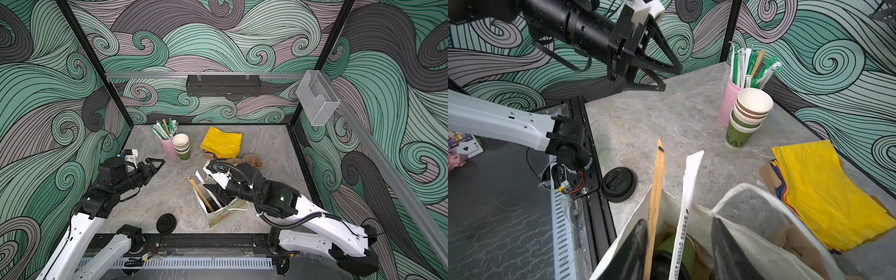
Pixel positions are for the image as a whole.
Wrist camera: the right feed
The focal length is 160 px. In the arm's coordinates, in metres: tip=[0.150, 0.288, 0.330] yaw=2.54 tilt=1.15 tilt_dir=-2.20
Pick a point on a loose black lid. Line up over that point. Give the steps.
Loose black lid: pixel (618, 184)
Where the gripper would land: (676, 231)
Error right in the image: about -0.139 m
Error up in the image: about 0.151 m
Image right, in the arm's axes = (cos(yaw), sin(yaw)) = (cos(2.54), sin(2.54)) = (-0.824, 0.566)
Image up, in the arm's axes = (-sin(yaw), cos(yaw)) = (-0.566, -0.824)
Move = error right * image right + error up * image up = -0.139 * (-0.824, 0.566) + 0.151 * (-0.566, -0.824) = (0.029, -0.203) m
Target = tip + move = (0.150, 0.288) + (0.029, -0.203) = (0.179, 0.085) m
Distance to move = sqrt(0.029^2 + (-0.203)^2) = 0.205 m
Lined up before moving (within 0.02 m)? 0.205 >= 0.02, so no
